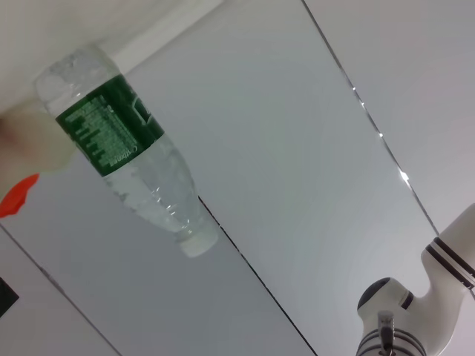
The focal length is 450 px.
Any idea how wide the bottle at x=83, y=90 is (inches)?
2.2 inches.

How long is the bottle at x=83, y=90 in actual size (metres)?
0.176 metres.

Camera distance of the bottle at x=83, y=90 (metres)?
0.309 metres.

